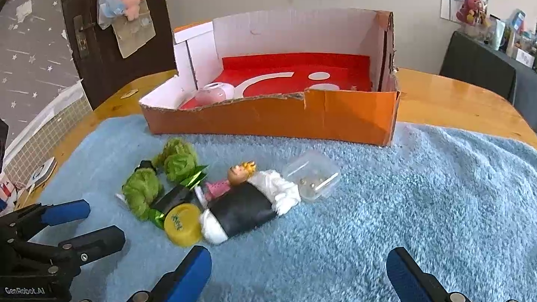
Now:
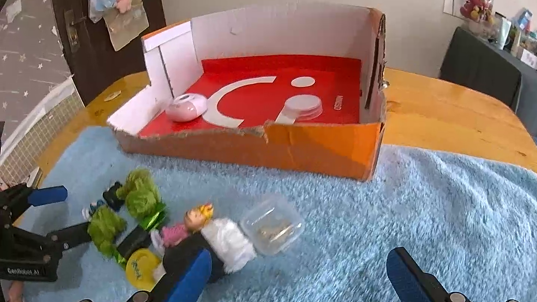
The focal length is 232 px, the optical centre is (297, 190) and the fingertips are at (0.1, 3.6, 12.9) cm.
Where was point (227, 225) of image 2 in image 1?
[272, 174]
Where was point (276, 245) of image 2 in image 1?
[316, 191]
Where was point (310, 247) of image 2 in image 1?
[346, 194]
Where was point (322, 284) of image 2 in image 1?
[362, 221]
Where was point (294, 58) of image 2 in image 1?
[310, 56]
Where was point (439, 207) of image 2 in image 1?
[449, 166]
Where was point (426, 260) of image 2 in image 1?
[445, 202]
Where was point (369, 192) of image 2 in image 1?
[389, 155]
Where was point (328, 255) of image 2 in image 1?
[363, 198]
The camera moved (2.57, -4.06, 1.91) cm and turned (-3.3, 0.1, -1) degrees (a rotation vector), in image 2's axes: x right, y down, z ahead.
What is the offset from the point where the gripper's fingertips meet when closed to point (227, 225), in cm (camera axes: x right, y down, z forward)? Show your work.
Same point in image 1: (272, 174)
Lens distortion: small
Without the rotation = (272, 174) rotated by (3.3, -0.1, 1) degrees = (272, 160)
Disparity in y = 160 − 225 = -65 px
Pixels from centre = 160 − 190 = -30 px
Depth = (focal length × move down − pixels from centre × move ahead) / disparity = (232 × (-4.06) − (-30) × 1.91) / (-65) = (-941.92 − (-57.3)) / (-65) = -884.62 / (-65) = 13.6 cm
Right of the camera ≈ -4.3 cm
Down from the camera ≈ 2.1 cm
Offset = (right, down, depth) − fingertips = (-4.3, 2.1, 13.6) − (0.1, 3.6, 12.9) = (-4.4, -1.5, 0.7) cm
Between the fingers? maybe
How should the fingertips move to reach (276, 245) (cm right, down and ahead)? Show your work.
Same point in image 1: (316, 191)
Lens distortion: small
Without the rotation = (316, 191) rotated by (3.3, -0.1, 1) degrees = (316, 178)
Disparity in y = 178 − 245 = -67 px
Pixels from centre = 178 − 190 = -12 px
Depth = (focal length × move down − pixels from centre × move ahead) / disparity = (232 × (-4.06) − (-12) × 1.91) / (-67) = (-941.92 − (-22.92)) / (-67) = -919 / (-67) = 13.7 cm
Right of the camera = (x − centre x) × depth / focal length = (276 − 297) × 13.7 / 232 = -1.2 cm
Down from the camera = (y − centre y) × depth / focal length = (245 − 190) × 13.7 / 232 = 3.2 cm
Offset = (right, down, depth) − fingertips = (-1.2, 3.2, 13.7) − (0.1, 3.6, 12.9) = (-1.3, -0.4, 0.8) cm
Between the fingers? maybe
